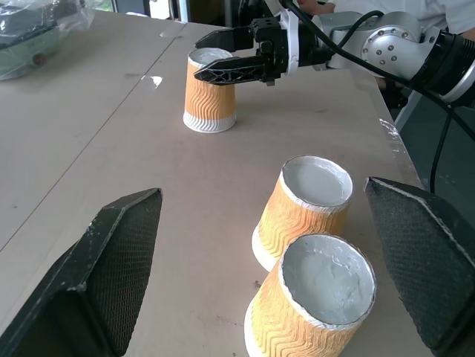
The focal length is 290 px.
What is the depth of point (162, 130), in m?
0.370
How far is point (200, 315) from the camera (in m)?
0.215
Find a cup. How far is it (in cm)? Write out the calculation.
Position in the image: (309, 201)
Opposite edges: (268, 201), (339, 234)
Span in pixels = √((339 − 268)² + (234 − 201)²) = 78 px
Actual span ≈ 5.9 cm
Depth = focal length × actual span / span in pixels = 290 × 5.9 / 78 = 21.9 cm
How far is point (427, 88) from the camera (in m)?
0.296
